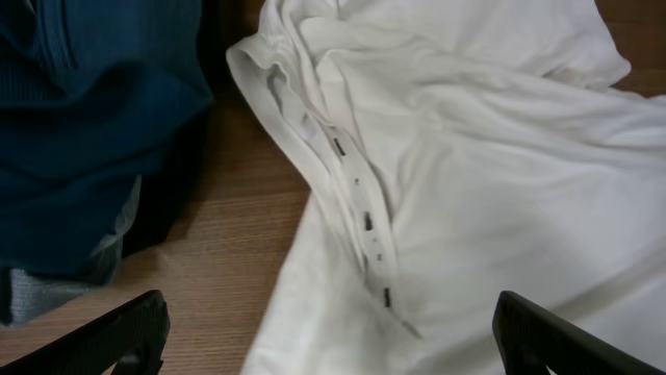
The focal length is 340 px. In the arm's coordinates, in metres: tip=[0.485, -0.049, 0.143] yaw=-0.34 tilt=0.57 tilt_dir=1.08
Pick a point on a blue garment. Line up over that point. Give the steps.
Blue garment: pixel (102, 82)
Where the gripper would land: (311, 257)
Error right in the image ≈ -0.094 m
Error up in the image ≈ 0.081 m
Image right, in the arm's axes = (cos(yaw), sin(yaw)) = (cos(-0.34), sin(-0.34)) = (0.943, -0.333)
Image up, in the arm's axes = (-sin(yaw), cos(yaw)) = (0.333, 0.943)
Move = error right · image right + error up · image up = -0.094 · (0.943, -0.333) + 0.081 · (0.333, 0.943) = (-0.062, 0.108) m
Goal = tip + move = (0.485, -0.049) + (-0.062, 0.108) = (0.423, 0.059) m
Distance to move = √((-0.062)² + 0.108²) = 0.125 m
Already lined up (within 0.02 m)? 0.125 ≥ 0.02, so no
